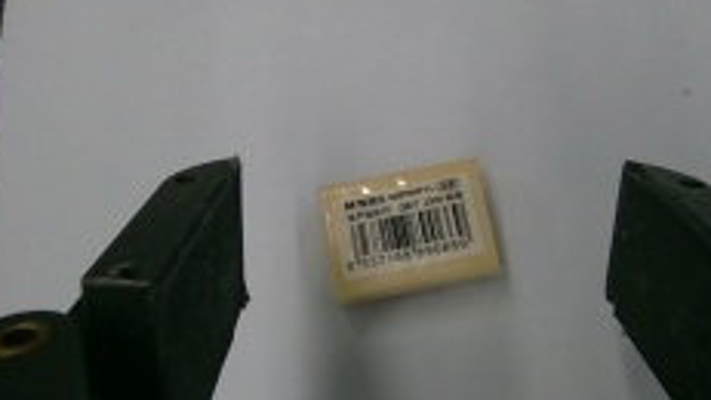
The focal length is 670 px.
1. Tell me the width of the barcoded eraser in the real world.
3.1 cm
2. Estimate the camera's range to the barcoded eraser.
13.0 cm
